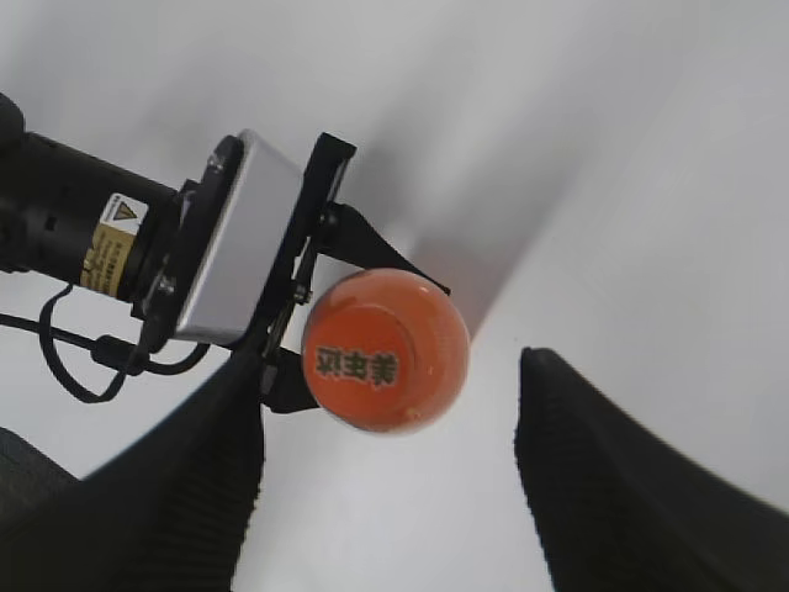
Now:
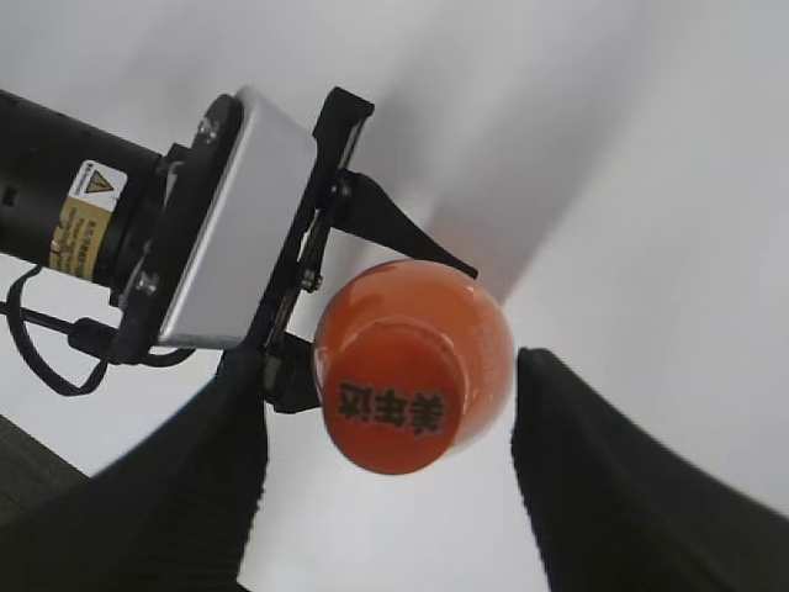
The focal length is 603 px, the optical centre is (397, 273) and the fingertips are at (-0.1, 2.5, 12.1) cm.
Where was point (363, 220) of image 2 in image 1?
[345, 243]
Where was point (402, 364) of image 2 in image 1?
[366, 330]
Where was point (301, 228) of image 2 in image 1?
[293, 251]
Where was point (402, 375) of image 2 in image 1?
[365, 339]
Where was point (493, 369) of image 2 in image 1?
[447, 351]
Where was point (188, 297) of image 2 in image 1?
[199, 296]
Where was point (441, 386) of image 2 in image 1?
[396, 350]
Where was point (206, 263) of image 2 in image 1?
[215, 266]
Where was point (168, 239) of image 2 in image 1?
[183, 250]
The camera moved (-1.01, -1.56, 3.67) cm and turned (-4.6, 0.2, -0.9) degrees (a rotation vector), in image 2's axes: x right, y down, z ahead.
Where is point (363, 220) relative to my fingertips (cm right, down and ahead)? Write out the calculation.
In image 1: (345, 243)
Lens distortion: small
Corrected for the turn = (345, 243) rotated by (4.6, -0.2, 0.9) degrees = (343, 193)
Disparity in y = 193 - 220 = -27 px
Pixels from centre = 193 - 273 = -80 px
Depth = (focal length * move down - pixels from centre * move ahead) / disparity = (603 * (-1.56) - (-80) * 3.67) / (-27) = (-940.68 - (-293.6)) / (-27) = -647.08 / (-27) = 24.0 cm
Right of the camera = (x - centre x) * depth / focal length = (363 - 397) * 24.0 / 603 = -1.4 cm
Down from the camera = (y - centre y) * depth / focal length = (220 - 273) * 24.0 / 603 = -2.1 cm
Offset = (right, down, depth) - fingertips = (-1.4, -2.1, 24.0) - (-0.1, 2.5, 12.1) = (-1.3, -4.6, 11.9) cm
Between the fingers? no
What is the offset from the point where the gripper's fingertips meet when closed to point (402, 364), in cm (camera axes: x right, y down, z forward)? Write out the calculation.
In image 1: (366, 330)
Lens distortion: small
Corrected for the turn = (366, 330) rotated by (4.6, -0.2, 0.9) degrees = (364, 281)
Disparity in y = 281 - 364 = -83 px
Pixels from centre = 281 - 273 = 8 px
Depth = (focal length * move down - pixels from centre * move ahead) / disparity = (603 * (-1.56) - 8 * 3.67) / (-83) = (-940.68 - 29.36) / (-83) = -970.04 / (-83) = 11.7 cm
Right of the camera = (x - centre x) * depth / focal length = (402 - 397) * 11.7 / 603 = 0.1 cm
Down from the camera = (y - centre y) * depth / focal length = (364 - 273) * 11.7 / 603 = 1.8 cm
Offset = (right, down, depth) - fingertips = (0.1, 1.8, 11.7) - (-0.1, 2.5, 12.1) = (0.2, -0.7, -0.4) cm
Between the fingers? yes
